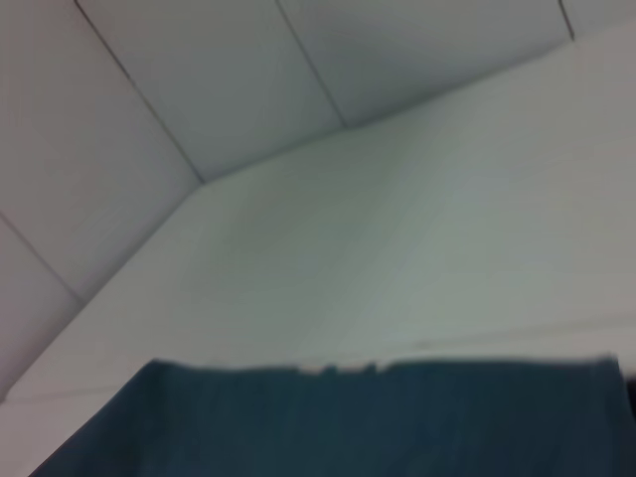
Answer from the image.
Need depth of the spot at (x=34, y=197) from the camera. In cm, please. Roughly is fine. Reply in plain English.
The distance from the camera to the spot at (x=34, y=197) is 101 centimeters.
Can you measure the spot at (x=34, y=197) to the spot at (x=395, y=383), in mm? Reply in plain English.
The straight-line distance between the spot at (x=34, y=197) and the spot at (x=395, y=383) is 793 millimeters.
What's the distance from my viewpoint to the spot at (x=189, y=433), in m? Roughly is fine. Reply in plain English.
Measured from the camera, the spot at (x=189, y=433) is 0.54 meters away.
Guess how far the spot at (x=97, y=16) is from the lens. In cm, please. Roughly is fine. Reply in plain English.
The spot at (x=97, y=16) sits 111 centimeters from the camera.
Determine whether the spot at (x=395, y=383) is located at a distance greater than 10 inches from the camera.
yes
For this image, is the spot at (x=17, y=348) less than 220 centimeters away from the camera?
yes
